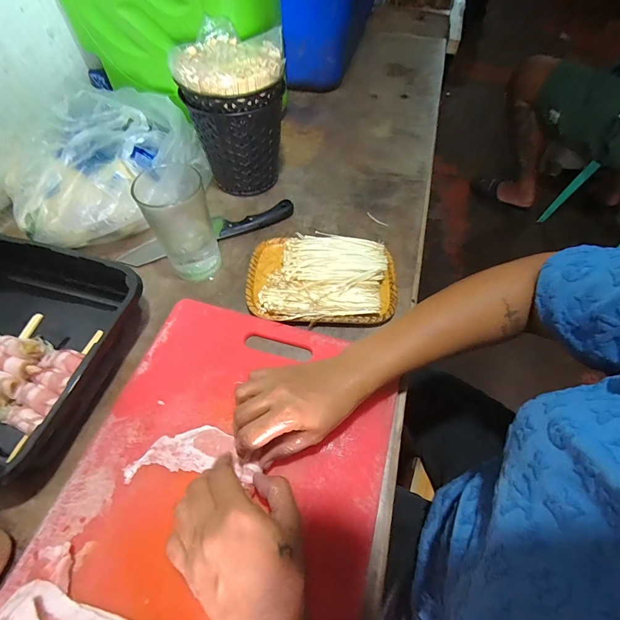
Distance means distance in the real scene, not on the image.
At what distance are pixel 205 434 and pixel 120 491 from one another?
85 mm

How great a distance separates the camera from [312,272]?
0.417 metres

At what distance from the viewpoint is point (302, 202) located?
0.528 meters

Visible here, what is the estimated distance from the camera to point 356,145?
62.8 cm

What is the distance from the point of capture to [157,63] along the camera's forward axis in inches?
20.19

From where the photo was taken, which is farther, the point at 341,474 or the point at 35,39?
the point at 35,39

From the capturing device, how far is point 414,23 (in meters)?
0.887

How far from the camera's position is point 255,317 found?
0.408m

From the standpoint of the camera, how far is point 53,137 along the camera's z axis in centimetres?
44.7

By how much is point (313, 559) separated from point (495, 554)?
0.139 metres

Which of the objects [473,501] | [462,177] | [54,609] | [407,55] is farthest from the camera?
[462,177]

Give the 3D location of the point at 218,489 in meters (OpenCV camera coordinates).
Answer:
(-0.067, 0.131, 0.252)

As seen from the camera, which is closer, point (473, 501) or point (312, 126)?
point (473, 501)

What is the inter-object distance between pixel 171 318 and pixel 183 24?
0.384 m

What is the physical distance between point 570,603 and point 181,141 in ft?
1.982

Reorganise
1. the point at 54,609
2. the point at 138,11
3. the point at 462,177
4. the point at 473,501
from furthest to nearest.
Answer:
the point at 462,177 → the point at 138,11 → the point at 473,501 → the point at 54,609

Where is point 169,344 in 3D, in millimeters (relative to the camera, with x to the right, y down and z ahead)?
(-158, 39, 388)

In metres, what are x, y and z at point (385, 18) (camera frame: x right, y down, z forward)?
(0.202, -0.778, 0.920)

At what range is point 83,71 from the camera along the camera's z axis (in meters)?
0.573

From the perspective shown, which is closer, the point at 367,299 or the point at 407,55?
the point at 367,299

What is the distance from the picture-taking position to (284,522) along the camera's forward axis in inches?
10.17

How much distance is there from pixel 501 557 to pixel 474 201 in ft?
5.439

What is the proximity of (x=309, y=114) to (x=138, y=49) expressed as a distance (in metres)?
0.288
